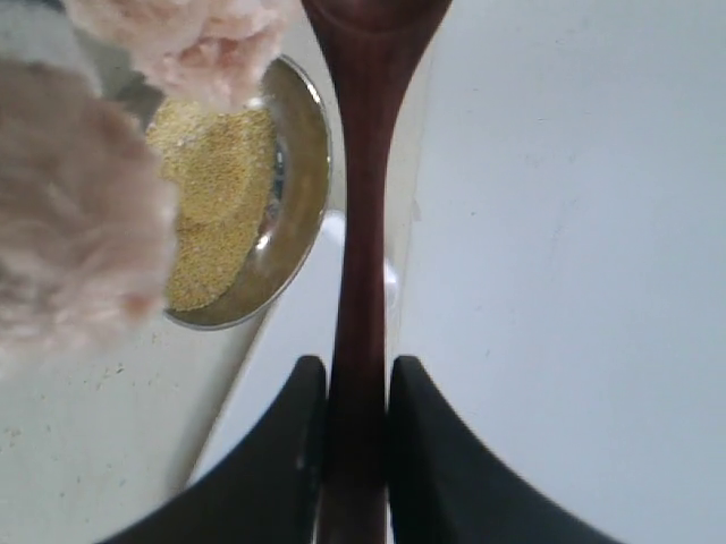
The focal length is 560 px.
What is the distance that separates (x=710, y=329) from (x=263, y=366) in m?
0.360

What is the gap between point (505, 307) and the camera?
0.563 meters

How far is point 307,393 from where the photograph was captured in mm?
97

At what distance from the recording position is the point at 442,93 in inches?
21.41

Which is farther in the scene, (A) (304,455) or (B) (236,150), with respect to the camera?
(B) (236,150)

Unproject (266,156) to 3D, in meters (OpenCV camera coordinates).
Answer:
(-0.053, -0.051, 0.315)

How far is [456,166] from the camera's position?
21.84 inches

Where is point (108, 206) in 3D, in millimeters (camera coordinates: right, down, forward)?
(-37, -6, 83)

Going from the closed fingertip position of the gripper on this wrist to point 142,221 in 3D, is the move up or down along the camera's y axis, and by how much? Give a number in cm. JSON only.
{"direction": "up", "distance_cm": 3.6}

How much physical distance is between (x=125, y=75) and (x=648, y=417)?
49.9 centimetres

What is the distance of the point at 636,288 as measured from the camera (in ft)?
1.589

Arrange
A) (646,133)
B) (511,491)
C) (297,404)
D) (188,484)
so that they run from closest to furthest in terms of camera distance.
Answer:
(511,491), (297,404), (188,484), (646,133)

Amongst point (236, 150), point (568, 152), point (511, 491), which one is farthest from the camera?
point (568, 152)

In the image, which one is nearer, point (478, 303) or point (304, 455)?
point (304, 455)

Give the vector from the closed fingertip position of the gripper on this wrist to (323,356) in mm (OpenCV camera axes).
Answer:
(-33, 67, 391)

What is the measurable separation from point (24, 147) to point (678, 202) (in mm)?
478

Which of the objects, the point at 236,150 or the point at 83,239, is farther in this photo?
the point at 236,150

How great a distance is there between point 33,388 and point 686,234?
46.3cm

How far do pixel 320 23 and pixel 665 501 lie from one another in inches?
22.05

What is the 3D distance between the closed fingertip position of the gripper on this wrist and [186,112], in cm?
17.9

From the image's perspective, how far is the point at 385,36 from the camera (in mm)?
119

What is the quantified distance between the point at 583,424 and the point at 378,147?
51.5cm

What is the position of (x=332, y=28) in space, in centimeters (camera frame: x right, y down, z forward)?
(-0.6, -4.7, 12.0)

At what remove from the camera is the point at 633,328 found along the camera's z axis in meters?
0.494

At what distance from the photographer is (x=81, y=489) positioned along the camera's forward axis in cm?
31.6

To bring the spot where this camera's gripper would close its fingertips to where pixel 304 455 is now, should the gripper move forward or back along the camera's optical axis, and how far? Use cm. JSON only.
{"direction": "back", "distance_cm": 4.1}

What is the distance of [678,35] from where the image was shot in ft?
1.383
